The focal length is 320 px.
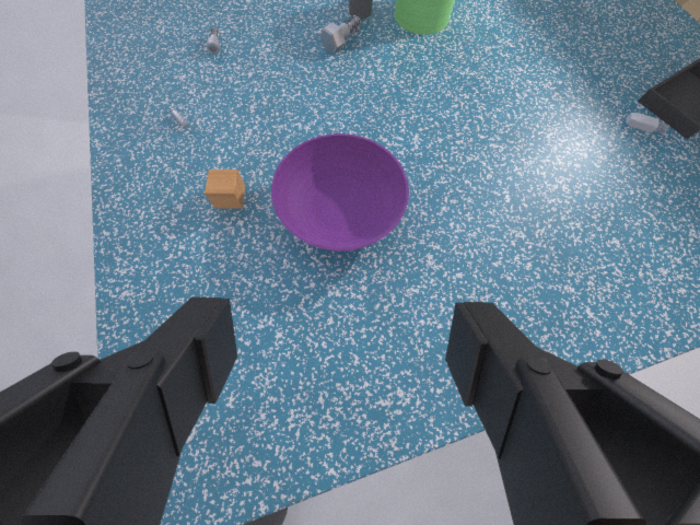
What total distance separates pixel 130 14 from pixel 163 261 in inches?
17.59

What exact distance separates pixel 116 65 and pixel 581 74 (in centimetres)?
69.5

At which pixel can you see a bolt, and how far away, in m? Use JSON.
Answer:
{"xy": [338, 34], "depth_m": 0.467}

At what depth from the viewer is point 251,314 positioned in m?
0.341

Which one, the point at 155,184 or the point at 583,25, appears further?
the point at 583,25

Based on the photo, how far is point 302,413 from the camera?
1.006 feet

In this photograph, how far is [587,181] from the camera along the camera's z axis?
0.415 metres

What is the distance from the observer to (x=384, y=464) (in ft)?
0.962

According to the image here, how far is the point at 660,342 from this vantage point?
0.340 meters

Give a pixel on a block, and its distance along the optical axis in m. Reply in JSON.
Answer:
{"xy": [225, 188], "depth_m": 0.359}

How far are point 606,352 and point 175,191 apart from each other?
519mm

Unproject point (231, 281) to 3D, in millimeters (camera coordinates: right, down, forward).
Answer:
(-131, 21, 353)

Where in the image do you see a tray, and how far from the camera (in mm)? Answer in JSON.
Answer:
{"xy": [681, 96], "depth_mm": 471}

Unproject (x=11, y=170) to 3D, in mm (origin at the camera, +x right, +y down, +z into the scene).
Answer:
(-1227, -335, 1162)

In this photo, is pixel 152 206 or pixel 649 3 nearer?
pixel 152 206

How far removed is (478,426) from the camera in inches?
12.07

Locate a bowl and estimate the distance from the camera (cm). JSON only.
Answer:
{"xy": [339, 191], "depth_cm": 39.5}

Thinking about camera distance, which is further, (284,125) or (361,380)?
(284,125)

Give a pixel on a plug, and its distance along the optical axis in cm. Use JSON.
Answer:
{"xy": [178, 117], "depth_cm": 42.5}

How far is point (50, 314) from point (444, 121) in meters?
1.221

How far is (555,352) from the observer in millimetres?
334

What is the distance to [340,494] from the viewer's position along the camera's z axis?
82.5 cm
